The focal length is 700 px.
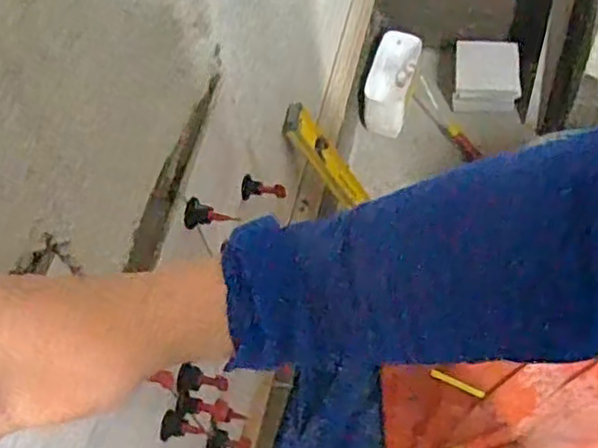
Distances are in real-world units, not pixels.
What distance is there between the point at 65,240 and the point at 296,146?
0.612m

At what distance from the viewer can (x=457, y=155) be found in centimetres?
180.8

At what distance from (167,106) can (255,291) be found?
1.266 feet

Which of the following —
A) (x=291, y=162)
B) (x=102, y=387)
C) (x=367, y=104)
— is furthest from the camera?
(x=367, y=104)

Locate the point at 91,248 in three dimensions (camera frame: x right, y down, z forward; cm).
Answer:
(-16.2, 2.0, 57.2)

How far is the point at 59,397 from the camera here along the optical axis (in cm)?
32.1

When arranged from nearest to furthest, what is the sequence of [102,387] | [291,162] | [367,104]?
[102,387] < [291,162] < [367,104]

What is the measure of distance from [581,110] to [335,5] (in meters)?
0.596

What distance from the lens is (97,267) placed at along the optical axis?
22.74 inches

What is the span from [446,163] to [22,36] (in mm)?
1460

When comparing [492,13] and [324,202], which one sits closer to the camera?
[324,202]

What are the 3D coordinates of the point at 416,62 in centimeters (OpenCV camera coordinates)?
(30.2, -41.1, 180.1)

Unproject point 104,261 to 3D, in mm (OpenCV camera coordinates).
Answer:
(-156, 31, 588)

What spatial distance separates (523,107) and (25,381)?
1672 mm

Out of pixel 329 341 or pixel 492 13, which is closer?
pixel 329 341

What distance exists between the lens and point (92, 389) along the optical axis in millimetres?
323

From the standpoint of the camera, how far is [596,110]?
4.832 feet

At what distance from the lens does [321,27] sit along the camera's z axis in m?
1.265

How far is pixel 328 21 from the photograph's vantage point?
130.0 centimetres

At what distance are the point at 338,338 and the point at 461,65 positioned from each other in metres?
1.557

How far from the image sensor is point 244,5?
839mm

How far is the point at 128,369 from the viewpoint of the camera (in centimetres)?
32.7
